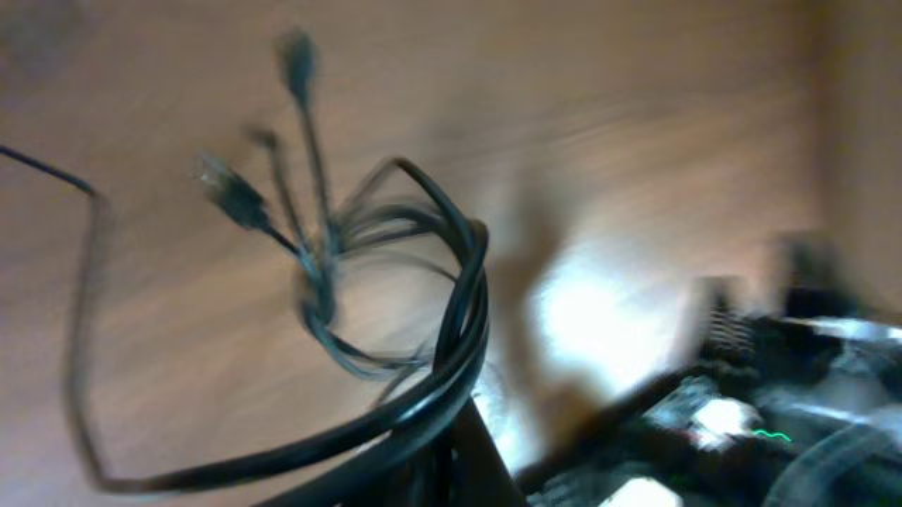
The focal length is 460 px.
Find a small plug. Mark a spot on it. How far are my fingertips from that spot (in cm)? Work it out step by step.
Where the fingertips would meet: pixel (447, 416), depth: about 9.5 cm
Small plug: pixel (230, 190), depth: about 32.6 cm
Forward = object depth - fingertip depth = 32.6 - 9.5 = 23.1 cm
Right of the fingertips: about -15.7 cm
Down from the fingertips: about -7.9 cm
Straight-line distance = sqrt(forward^2 + right^2 + down^2) = sqrt(23.1^2 + (-15.7)^2 + (-7.9)^2) = 29.0 cm
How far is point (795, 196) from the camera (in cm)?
73.7
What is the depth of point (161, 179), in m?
0.30
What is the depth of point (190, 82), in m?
0.31
